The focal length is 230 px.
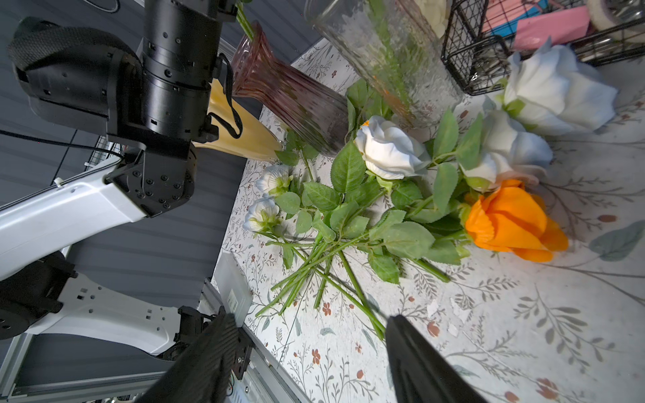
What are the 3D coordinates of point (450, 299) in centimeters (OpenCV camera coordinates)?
(13.8, 9.6, 22.7)

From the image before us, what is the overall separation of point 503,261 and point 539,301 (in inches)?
1.36

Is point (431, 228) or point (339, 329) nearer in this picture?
point (431, 228)

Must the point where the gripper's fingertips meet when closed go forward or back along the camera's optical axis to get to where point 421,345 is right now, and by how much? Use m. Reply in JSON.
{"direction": "back", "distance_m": 0.028}

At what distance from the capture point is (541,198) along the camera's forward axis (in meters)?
0.183

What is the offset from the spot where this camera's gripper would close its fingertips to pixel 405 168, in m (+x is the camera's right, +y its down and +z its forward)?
(0.095, -0.078, 0.136)

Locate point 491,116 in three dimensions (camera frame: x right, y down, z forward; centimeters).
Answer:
(14.9, -6.3, 18.9)

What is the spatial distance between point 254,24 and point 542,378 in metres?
0.420

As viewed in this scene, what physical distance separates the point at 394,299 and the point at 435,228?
9.5 centimetres

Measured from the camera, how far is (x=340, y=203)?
29.5cm

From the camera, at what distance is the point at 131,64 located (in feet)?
0.626

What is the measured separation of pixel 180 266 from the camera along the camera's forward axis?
0.735 m

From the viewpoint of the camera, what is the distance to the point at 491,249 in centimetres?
19.3

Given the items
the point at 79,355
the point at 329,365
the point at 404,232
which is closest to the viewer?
the point at 404,232

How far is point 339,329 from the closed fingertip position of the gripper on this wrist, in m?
0.254

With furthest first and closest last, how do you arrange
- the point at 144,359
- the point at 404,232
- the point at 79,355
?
the point at 144,359 > the point at 79,355 > the point at 404,232

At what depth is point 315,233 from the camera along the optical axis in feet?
1.342

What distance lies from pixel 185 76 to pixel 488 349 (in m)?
0.337

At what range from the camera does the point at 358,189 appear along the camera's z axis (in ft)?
0.927

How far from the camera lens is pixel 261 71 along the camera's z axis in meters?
0.294

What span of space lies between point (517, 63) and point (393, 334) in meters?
0.229

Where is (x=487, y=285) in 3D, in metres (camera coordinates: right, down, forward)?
(0.161, 0.076, 0.208)

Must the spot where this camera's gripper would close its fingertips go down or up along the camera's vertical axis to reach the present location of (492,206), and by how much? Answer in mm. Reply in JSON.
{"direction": "up", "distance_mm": 44}

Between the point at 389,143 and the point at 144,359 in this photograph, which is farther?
the point at 144,359

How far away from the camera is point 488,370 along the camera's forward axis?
7.58 inches

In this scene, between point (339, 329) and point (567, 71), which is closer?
point (567, 71)

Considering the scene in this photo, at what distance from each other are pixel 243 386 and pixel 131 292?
0.453 meters
